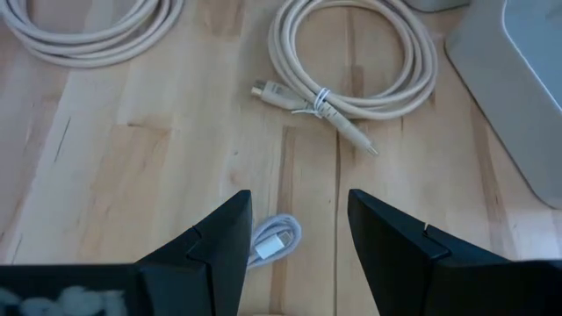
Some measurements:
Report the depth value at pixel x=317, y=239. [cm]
20.2 centimetres
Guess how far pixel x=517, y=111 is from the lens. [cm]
21.6 centimetres
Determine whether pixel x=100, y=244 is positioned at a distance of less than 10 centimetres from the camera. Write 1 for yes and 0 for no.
0
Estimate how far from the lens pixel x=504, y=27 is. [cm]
20.2 centimetres
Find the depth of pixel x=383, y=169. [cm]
22.2 centimetres
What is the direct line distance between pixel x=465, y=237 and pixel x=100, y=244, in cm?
26.0 centimetres
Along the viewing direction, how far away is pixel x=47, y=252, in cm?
18.7 centimetres
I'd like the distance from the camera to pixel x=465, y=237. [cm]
21.1 centimetres
